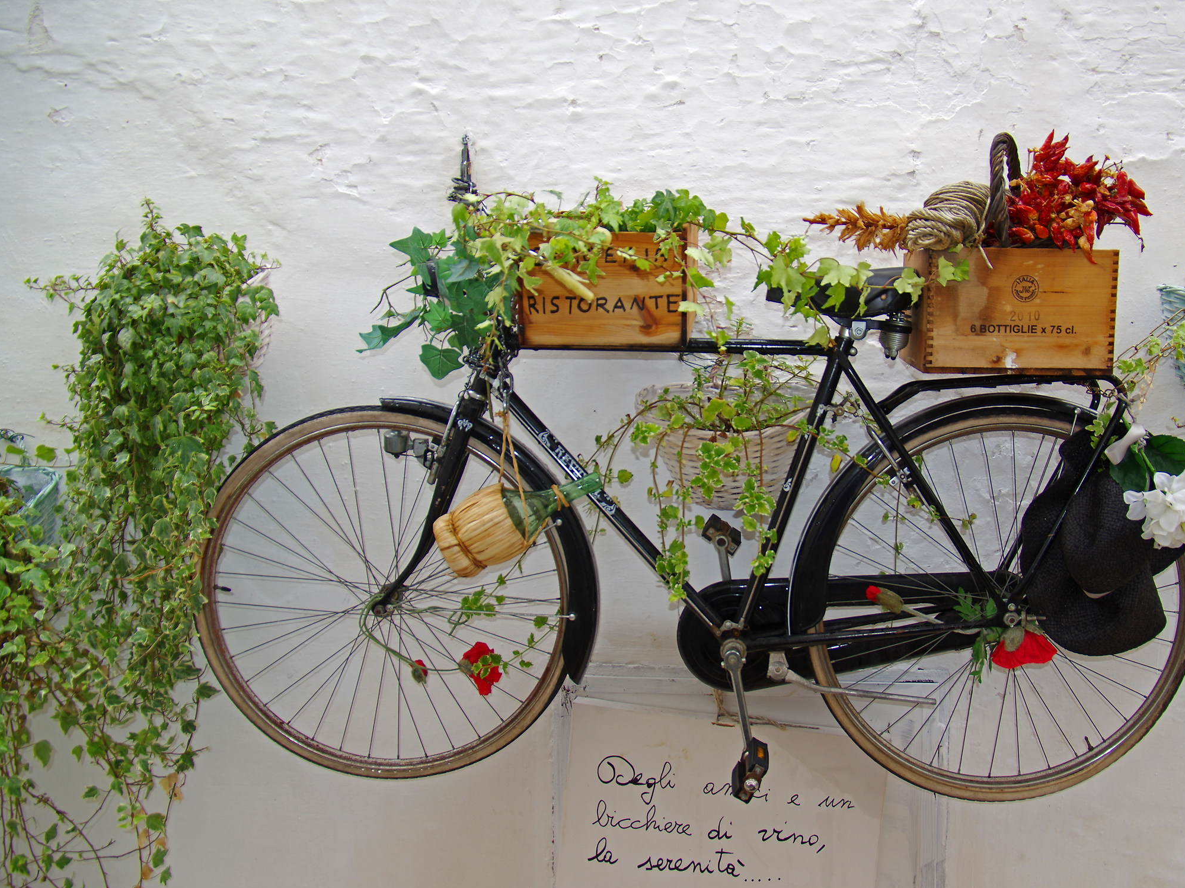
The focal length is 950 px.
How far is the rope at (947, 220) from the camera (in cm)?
162.0
